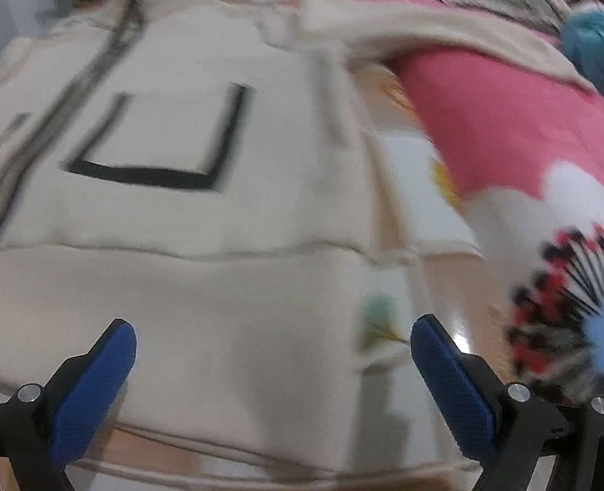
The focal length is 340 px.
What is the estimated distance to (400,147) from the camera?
20.8cm

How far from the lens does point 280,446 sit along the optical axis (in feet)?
0.367

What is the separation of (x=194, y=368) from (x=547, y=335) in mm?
168

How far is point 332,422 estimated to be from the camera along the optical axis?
0.343 ft

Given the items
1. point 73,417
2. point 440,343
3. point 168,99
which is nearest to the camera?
point 73,417

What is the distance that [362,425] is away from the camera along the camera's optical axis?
0.381 ft

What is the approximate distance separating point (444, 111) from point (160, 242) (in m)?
0.221

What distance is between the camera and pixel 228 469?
0.377ft

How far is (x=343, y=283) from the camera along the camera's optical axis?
134 mm

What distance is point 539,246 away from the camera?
0.155m

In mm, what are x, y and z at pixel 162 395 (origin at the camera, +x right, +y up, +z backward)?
(-56, -63, -124)

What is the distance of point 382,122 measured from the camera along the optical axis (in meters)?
0.225

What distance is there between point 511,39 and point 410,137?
0.833ft

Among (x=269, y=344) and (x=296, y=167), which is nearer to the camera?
(x=269, y=344)

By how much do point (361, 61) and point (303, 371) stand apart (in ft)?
0.878

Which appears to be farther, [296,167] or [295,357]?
[296,167]

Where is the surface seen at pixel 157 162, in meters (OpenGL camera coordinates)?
(-0.095, 0.054, -0.206)
